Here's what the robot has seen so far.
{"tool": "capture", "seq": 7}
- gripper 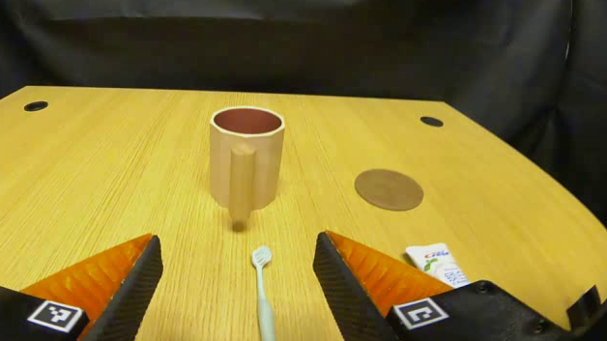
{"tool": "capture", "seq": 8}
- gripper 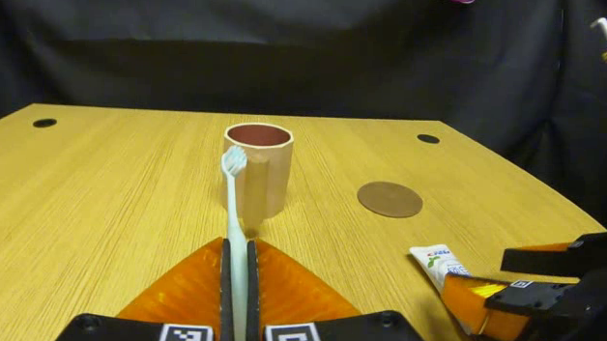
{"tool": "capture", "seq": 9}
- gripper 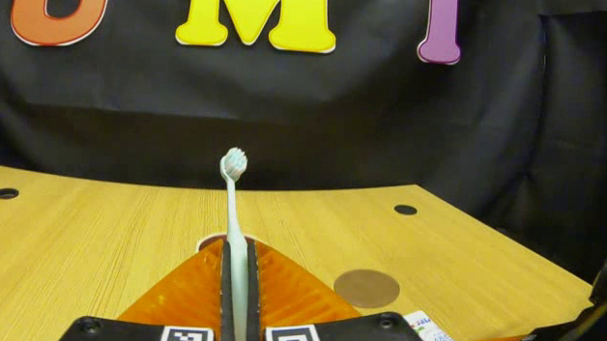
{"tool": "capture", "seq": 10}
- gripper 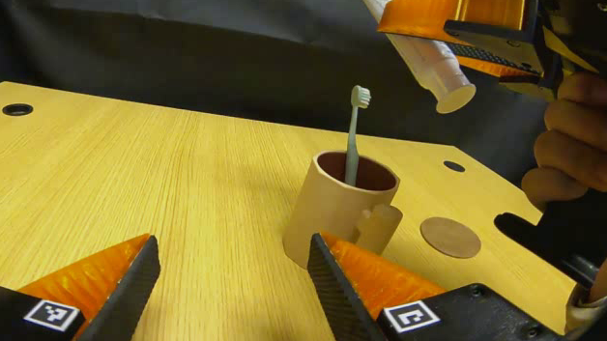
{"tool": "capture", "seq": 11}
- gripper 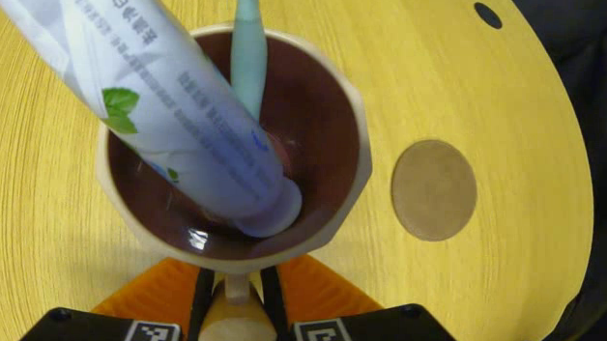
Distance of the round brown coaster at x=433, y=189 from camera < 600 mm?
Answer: yes
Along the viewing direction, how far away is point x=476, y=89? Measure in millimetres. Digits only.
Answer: 335
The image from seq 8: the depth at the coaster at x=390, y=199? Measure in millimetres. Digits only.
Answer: 410
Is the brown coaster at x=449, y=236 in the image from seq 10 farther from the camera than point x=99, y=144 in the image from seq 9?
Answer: no
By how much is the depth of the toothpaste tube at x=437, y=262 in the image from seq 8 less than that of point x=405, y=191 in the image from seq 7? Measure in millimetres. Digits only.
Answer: 129
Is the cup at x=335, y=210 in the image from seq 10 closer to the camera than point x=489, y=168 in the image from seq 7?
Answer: yes
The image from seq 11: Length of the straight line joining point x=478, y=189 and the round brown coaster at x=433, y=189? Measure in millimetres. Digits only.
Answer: 67
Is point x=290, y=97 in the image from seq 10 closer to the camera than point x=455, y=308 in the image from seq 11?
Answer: no
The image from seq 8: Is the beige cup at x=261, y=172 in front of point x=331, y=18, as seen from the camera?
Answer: yes
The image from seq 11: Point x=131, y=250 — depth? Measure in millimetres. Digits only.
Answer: 205
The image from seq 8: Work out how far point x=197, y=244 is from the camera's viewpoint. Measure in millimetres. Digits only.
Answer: 283
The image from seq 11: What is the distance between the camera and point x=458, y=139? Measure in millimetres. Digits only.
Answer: 305
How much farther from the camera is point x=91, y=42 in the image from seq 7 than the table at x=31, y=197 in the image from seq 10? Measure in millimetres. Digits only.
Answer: 302
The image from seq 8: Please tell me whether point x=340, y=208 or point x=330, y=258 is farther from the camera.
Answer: point x=340, y=208
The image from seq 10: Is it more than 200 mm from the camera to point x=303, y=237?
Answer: yes
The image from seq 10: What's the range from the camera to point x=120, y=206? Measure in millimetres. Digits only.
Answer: 247
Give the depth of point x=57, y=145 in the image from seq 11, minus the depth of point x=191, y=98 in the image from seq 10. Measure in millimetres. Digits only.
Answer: -330
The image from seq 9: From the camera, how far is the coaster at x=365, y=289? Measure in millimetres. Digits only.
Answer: 392
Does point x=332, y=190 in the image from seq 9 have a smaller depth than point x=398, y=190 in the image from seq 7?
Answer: no
